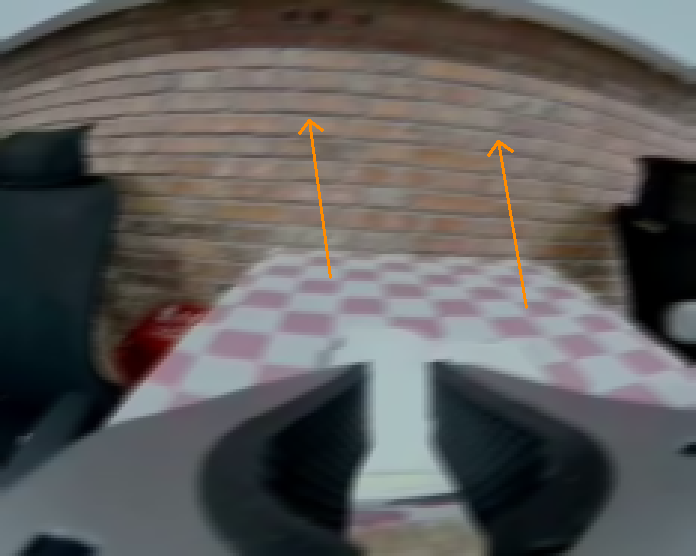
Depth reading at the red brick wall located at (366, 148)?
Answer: 69.1 centimeters, roughly.
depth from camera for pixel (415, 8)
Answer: That's 53.1 centimeters.
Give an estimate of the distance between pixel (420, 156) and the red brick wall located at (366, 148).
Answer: It's about 14.2 centimeters.
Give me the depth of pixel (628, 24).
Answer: The depth is 35.9 centimeters.
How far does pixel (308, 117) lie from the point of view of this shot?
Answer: Pixel (308, 117) sits about 67.3 centimeters away.
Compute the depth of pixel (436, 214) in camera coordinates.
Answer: The depth is 74.1 centimeters.
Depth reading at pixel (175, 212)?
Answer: Roughly 80.8 centimeters from the viewpoint.
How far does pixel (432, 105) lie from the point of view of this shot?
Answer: 63.0 centimeters from the camera.
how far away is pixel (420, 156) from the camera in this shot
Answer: Looks like 68.4 centimeters.
